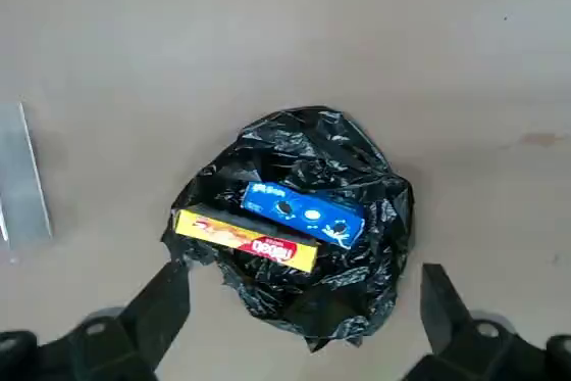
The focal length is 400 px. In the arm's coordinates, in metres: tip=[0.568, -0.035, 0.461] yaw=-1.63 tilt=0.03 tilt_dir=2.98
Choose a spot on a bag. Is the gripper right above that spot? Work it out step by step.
Bag: pixel (311, 150)
Spot straight below the gripper: (327, 132)
Error right in the image ≈ -0.022 m
Error up in the image ≈ -0.019 m
Image right, in the arm's axes = (cos(yaw), sin(yaw)) = (cos(-1.63), sin(-1.63)) = (-0.059, -0.998)
Image up, in the arm's axes = (-sin(yaw), cos(yaw)) = (0.998, -0.059)
Move = error right · image right + error up · image up = -0.022 · (-0.059, -0.998) + (-0.019) · (0.998, -0.059) = (-0.018, 0.023) m
Goal = tip + move = (0.568, -0.035) + (-0.018, 0.023) = (0.550, -0.012) m
Distance to move = √((-0.018)² + 0.023²) = 0.029 m
Lined up (within 0.02 m)? 0.029 ≥ 0.02, so no
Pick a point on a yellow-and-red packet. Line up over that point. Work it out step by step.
Yellow-and-red packet: pixel (293, 253)
Spot straight below the gripper: (327, 132)
Error right in the image ≈ -0.050 m
Error up in the image ≈ -0.166 m
Image right, in the arm's axes = (cos(yaw), sin(yaw)) = (cos(-1.63), sin(-1.63)) = (-0.059, -0.998)
Image up, in the arm's axes = (-sin(yaw), cos(yaw)) = (0.998, -0.059)
Move = error right · image right + error up · image up = -0.050 · (-0.059, -0.998) + (-0.166) · (0.998, -0.059) = (-0.163, 0.060) m
Goal = tip + move = (0.568, -0.035) + (-0.163, 0.060) = (0.405, 0.025) m
Distance to move = √((-0.163)² + 0.060²) = 0.174 m
Already lined up (within 0.02 m)? 0.174 ≥ 0.02, so no
